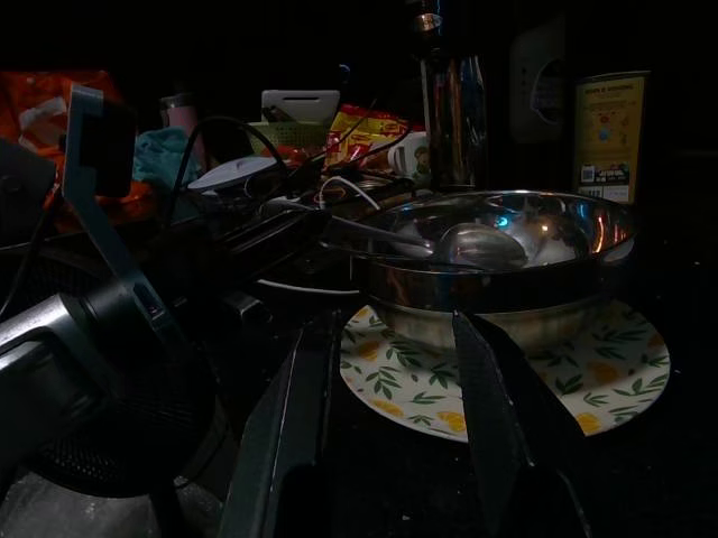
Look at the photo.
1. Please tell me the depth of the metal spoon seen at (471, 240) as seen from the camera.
approximately 29.6 cm
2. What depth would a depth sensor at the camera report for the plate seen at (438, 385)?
approximately 24.5 cm
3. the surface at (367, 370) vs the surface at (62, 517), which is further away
the surface at (62, 517)
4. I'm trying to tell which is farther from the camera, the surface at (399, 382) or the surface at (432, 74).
the surface at (432, 74)
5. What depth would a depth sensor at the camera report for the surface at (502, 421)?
approximately 7.4 cm
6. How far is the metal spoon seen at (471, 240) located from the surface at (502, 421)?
approximately 23.0 cm
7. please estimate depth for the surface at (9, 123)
approximately 92.1 cm
